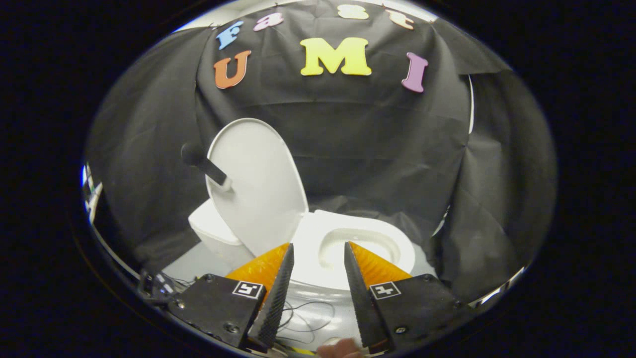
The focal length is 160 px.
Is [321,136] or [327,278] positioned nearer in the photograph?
[327,278]

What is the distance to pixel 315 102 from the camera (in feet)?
2.689

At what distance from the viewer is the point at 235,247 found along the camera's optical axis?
0.965 feet

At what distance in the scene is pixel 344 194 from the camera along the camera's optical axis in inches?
45.30

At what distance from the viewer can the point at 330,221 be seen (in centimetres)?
57.7

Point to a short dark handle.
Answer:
(203,163)

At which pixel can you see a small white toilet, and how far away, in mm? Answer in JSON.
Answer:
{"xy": [307, 258], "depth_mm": 417}

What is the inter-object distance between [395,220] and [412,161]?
523mm

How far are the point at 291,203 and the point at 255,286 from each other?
0.479 metres

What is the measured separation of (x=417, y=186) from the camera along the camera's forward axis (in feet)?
3.155

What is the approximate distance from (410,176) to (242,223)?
1015 mm

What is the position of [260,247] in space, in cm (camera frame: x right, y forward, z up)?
(-15.2, 34.1, -18.7)

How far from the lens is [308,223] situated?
1.845 feet

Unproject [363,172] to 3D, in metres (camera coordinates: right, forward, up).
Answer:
(0.273, 1.031, 0.069)

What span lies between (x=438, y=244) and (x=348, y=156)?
37.65 inches

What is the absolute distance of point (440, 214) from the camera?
861mm

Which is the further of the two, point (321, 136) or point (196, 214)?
point (321, 136)

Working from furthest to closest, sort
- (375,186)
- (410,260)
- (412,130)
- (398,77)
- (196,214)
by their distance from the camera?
1. (375,186)
2. (412,130)
3. (398,77)
4. (410,260)
5. (196,214)

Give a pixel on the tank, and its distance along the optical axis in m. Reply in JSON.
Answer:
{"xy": [211, 231], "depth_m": 0.293}

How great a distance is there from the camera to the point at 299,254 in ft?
1.416
